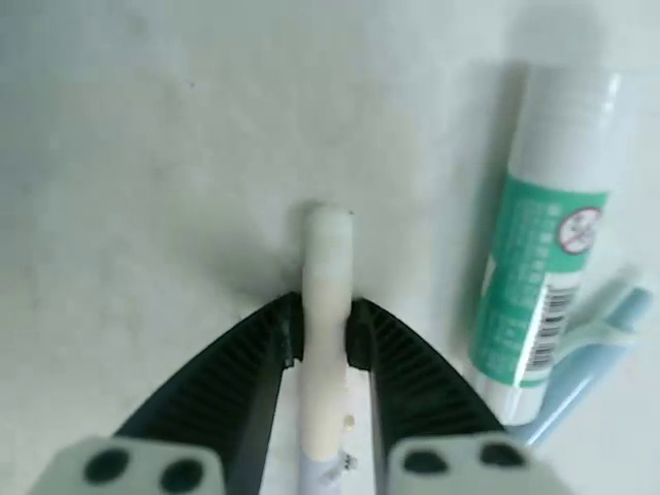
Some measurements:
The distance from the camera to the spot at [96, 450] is 74 mm.
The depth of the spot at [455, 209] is 127 mm.
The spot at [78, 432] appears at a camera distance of 162 mm.
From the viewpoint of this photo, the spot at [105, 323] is 142 mm away.
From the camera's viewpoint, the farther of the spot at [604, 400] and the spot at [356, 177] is the spot at [604, 400].
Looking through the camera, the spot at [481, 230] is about 130 mm away.
